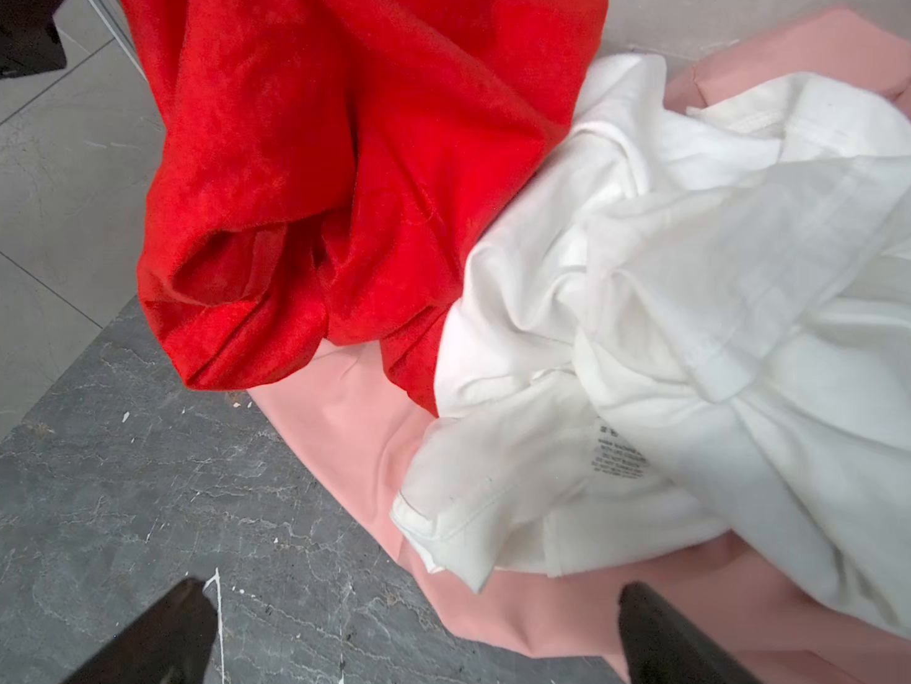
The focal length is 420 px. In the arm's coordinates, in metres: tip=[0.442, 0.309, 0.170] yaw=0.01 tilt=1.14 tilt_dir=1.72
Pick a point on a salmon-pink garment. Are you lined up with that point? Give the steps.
Salmon-pink garment: pixel (855, 676)
Spot straight below the gripper: (489, 647)
Error right in the image ≈ 0.128 m
Error up in the image ≈ -0.013 m
Image right, in the arm's axes = (cos(yaw), sin(yaw)) = (cos(0.01), sin(0.01)) = (1.000, 0.010)
Image up, in the arm's axes = (-sin(yaw), cos(yaw)) = (-0.010, 1.000)
Move = error right × image right + error up × image up = 0.128 × (1.000, 0.010) + (-0.013) × (-0.010, 1.000) = (0.128, -0.012) m
Goal = tip + move = (0.442, 0.309) + (0.128, -0.012) = (0.570, 0.297) m
Length of the move = √(0.128² + (-0.012)²) = 0.129 m
Lined up (within 0.02 m)? 0.129 ≥ 0.02, so no
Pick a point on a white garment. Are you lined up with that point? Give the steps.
White garment: pixel (752, 278)
Spot straight below the gripper: (489, 647)
Error right in the image ≈ 0.119 m
Error up in the image ≈ 0.093 m
Image right, in the arm's axes = (cos(yaw), sin(yaw)) = (cos(0.01), sin(0.01)) = (1.000, 0.010)
Image up, in the arm's axes = (-sin(yaw), cos(yaw)) = (-0.010, 1.000)
Move = error right × image right + error up × image up = 0.119 × (1.000, 0.010) + 0.093 × (-0.010, 1.000) = (0.118, 0.094) m
Goal = tip + move = (0.442, 0.309) + (0.118, 0.094) = (0.560, 0.403) m
Length of the move = √(0.118² + 0.094²) = 0.151 m
Lined up (within 0.02 m)? 0.151 ≥ 0.02, so no
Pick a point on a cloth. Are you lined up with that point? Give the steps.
Cloth: pixel (363, 113)
Spot straight below the gripper: (489, 647)
Error right in the image ≈ -0.007 m
Error up in the image ≈ 0.150 m
Image right, in the arm's axes = (cos(yaw), sin(yaw)) = (cos(0.01), sin(0.01)) = (1.000, 0.010)
Image up, in the arm's axes = (-sin(yaw), cos(yaw)) = (-0.010, 1.000)
Move = error right × image right + error up × image up = -0.007 × (1.000, 0.010) + 0.150 × (-0.010, 1.000) = (-0.009, 0.150) m
Goal = tip + move = (0.442, 0.309) + (-0.009, 0.150) = (0.433, 0.459) m
Length of the move = √((-0.009)² + 0.150²) = 0.150 m
Lined up (within 0.02 m)? 0.150 ≥ 0.02, so no
